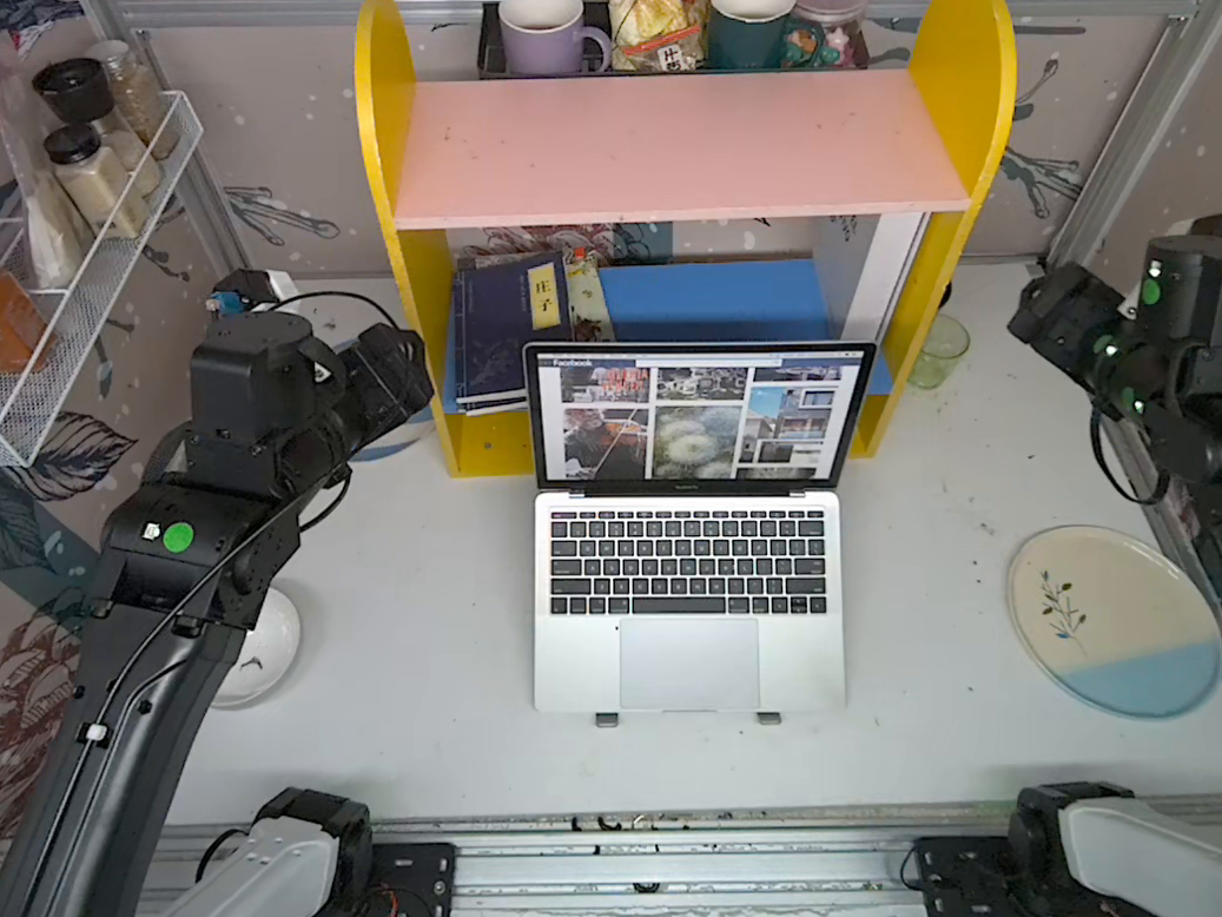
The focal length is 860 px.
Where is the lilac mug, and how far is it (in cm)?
(543, 32), 82.4 cm
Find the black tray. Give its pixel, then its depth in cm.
(615, 71), 88.6 cm
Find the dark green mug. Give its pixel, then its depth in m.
(752, 6), 0.859 m
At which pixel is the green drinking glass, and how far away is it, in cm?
(929, 370), 108.2 cm
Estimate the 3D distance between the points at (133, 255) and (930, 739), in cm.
89.8
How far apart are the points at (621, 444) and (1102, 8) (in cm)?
72.9
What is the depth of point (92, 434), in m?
0.939
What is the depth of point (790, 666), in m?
0.842
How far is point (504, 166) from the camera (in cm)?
76.2
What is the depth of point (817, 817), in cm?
81.1
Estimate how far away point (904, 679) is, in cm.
85.5
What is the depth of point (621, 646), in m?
0.841
